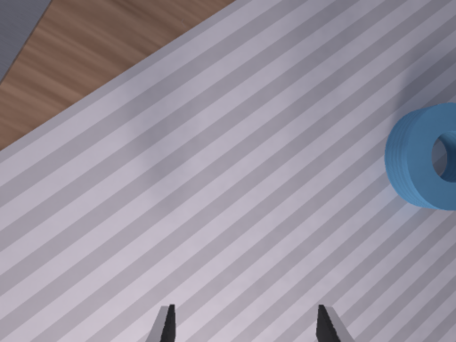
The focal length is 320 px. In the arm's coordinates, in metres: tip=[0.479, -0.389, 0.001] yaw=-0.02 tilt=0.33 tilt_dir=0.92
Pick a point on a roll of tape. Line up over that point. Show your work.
Roll of tape: pixel (416, 160)
Going straight down, the gripper lands at: (227, 287)
Error right in the picture ≈ 0.111 m
Error up in the picture ≈ 0.075 m
Picture right, in the arm's axes = (cos(yaw), sin(yaw)) = (cos(-0.02), sin(-0.02)) = (1.000, -0.020)
Picture up, in the arm's axes = (-sin(yaw), cos(yaw)) = (0.020, 1.000)
Move = error right × picture right + error up × picture up = 0.111 × (1.000, -0.020) + 0.075 × (0.020, 1.000) = (0.113, 0.073) m
New position = tip + move = (0.479, -0.389) + (0.113, 0.073) = (0.592, -0.316) m
Distance to move = √(0.113² + 0.073²) = 0.135 m
Lined up to begin with (within 0.02 m)? 0.135 ≥ 0.02, so no
